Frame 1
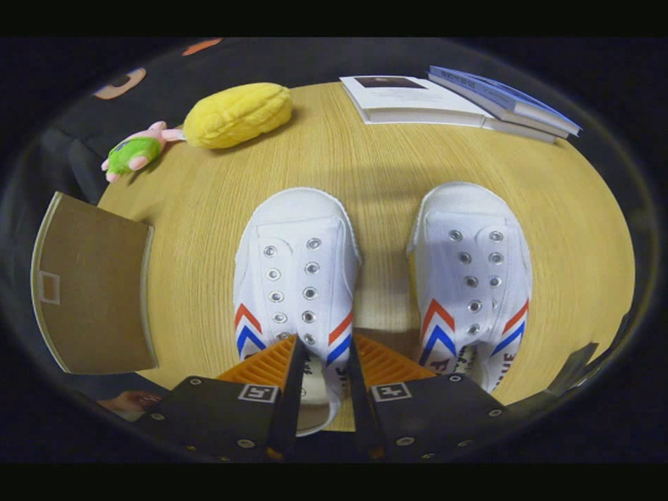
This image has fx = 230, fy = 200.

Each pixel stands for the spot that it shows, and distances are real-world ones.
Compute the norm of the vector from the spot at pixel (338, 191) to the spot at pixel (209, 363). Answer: They're about 24.0 centimetres apart.
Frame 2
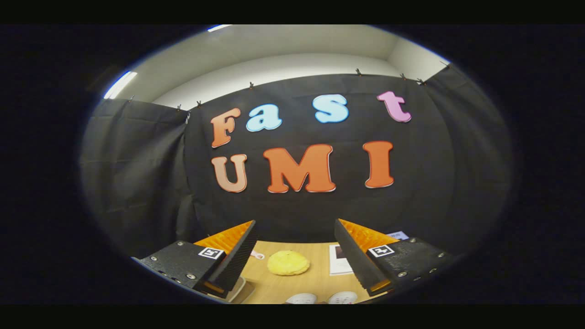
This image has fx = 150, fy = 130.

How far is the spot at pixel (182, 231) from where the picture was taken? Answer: Roughly 76.9 centimetres.
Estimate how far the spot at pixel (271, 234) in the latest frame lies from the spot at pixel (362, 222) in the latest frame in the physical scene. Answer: About 50.3 centimetres.
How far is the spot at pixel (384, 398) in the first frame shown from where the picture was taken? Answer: Approximately 6.3 centimetres.
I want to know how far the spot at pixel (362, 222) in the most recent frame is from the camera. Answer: Estimated at 67.1 centimetres.
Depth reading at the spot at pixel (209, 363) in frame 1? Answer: I'd estimate 18.5 centimetres.
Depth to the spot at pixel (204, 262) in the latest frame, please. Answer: The spot at pixel (204, 262) in the latest frame sits about 5.5 centimetres away.
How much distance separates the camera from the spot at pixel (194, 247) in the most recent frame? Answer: It's roughly 6.8 centimetres from the lens.
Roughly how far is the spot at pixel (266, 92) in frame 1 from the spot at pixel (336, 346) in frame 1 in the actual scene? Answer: About 30.7 centimetres, straight-line.
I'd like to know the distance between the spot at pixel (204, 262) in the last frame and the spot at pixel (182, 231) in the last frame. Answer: Around 116.0 centimetres.
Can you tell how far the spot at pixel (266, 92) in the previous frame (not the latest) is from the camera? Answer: Its depth is about 20.3 centimetres.
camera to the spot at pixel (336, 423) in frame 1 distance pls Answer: Close to 14.2 centimetres.
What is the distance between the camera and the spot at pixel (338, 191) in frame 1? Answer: Somewhere near 21.1 centimetres.
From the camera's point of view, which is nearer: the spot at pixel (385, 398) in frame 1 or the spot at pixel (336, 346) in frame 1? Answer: The spot at pixel (385, 398) in frame 1, I think.
